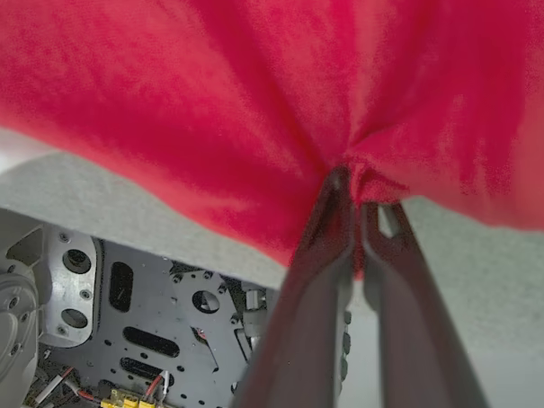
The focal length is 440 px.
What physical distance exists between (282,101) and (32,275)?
403 mm

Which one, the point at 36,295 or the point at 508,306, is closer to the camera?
the point at 508,306

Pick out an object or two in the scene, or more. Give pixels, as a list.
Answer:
- garment [226, 14]

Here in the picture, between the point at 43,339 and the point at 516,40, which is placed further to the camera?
the point at 43,339

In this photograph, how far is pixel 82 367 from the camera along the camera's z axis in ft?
1.684

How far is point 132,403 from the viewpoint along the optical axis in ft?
1.675

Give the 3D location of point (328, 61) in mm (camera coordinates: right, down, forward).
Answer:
(11, -29, 88)

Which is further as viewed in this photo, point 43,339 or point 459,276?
point 43,339

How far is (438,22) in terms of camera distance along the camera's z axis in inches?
2.97

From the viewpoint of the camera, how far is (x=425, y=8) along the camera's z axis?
2.93 inches

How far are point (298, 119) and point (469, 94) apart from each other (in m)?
0.038

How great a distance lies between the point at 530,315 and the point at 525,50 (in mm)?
72

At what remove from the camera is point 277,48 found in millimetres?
92

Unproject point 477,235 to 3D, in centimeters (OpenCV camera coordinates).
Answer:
(4.9, 0.8, 10.1)

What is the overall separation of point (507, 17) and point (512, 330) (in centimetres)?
8.3

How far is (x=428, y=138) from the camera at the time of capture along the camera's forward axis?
0.281 feet

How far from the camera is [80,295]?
1.507 feet

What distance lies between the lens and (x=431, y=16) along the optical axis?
0.247ft
